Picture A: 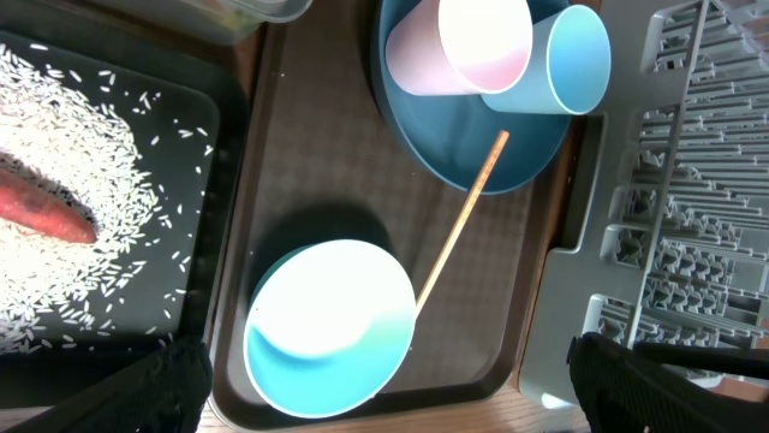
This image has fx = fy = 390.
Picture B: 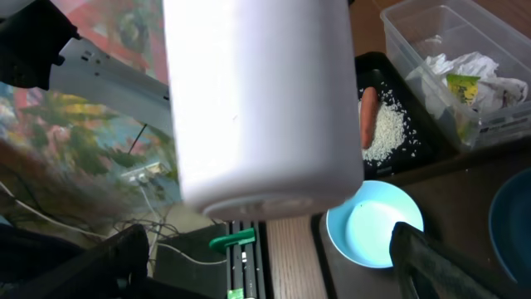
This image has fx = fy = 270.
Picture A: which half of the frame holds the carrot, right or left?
Left.
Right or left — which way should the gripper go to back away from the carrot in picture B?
Left.
